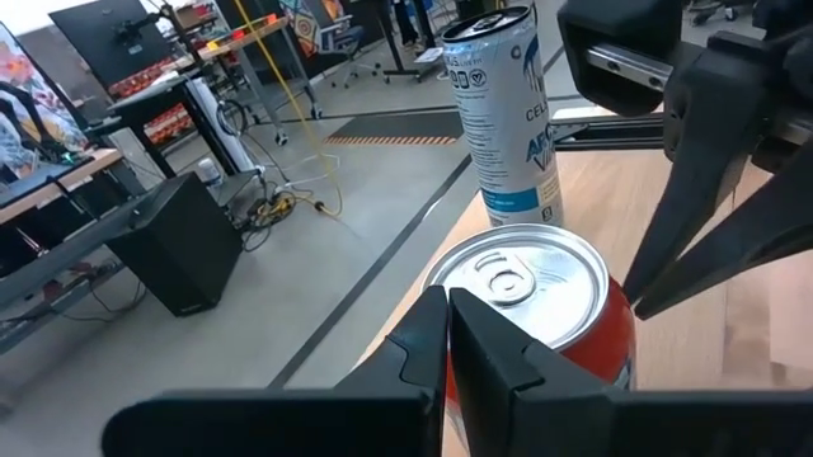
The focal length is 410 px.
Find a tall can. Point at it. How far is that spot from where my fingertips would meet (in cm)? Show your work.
Where the fingertips would meet: pixel (448, 304), depth ≈ 11.0 cm
Tall can: pixel (492, 57), depth ≈ 23.4 cm
Forward = object depth - fingertip depth = 23.4 - 11.0 = 12.4 cm
Right of the fingertips ≈ 3.7 cm
Down from the fingertips ≈ -11.9 cm
Total distance = √(forward² + right² + down²) = √(12.4² + 3.7² + (-11.9)²) = 17.6 cm
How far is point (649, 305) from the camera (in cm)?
13.6
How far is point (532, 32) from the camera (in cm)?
23.8
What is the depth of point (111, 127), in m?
2.637
